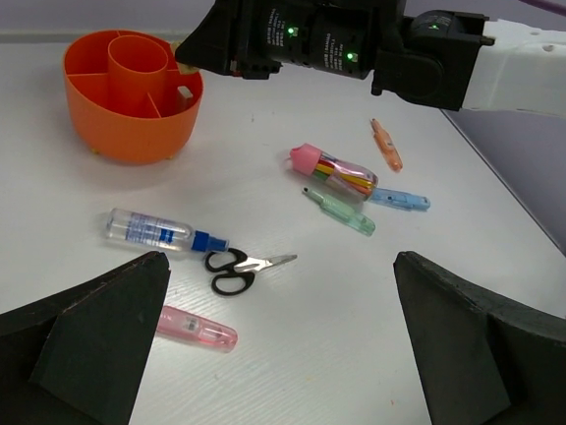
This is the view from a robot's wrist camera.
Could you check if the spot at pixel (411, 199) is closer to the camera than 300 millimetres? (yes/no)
no
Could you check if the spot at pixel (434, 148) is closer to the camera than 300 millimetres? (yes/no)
no
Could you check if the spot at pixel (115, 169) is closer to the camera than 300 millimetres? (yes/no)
no
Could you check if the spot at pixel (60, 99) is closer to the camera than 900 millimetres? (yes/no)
yes
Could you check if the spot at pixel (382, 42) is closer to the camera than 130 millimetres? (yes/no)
no
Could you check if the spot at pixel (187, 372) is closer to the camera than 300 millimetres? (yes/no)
no
